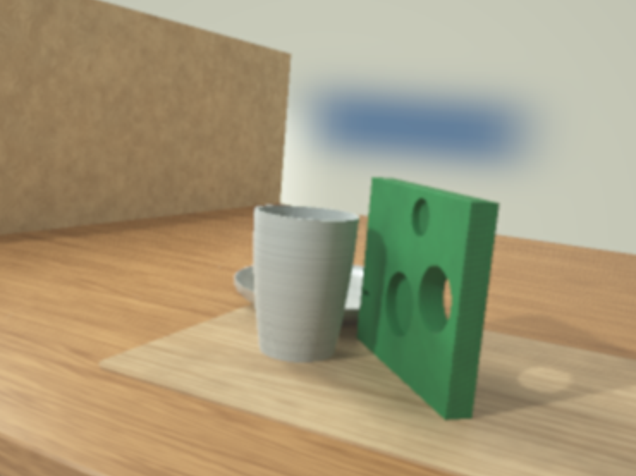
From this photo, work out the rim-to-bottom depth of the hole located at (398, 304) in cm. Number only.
1
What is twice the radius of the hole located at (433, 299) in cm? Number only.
5
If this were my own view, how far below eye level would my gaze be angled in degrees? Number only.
9
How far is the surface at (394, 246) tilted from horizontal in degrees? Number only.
90
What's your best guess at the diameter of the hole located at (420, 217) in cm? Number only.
3
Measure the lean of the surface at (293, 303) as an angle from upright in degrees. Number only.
6
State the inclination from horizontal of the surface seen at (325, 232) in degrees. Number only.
89
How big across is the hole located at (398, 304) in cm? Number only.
5
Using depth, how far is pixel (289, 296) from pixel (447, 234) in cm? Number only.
14
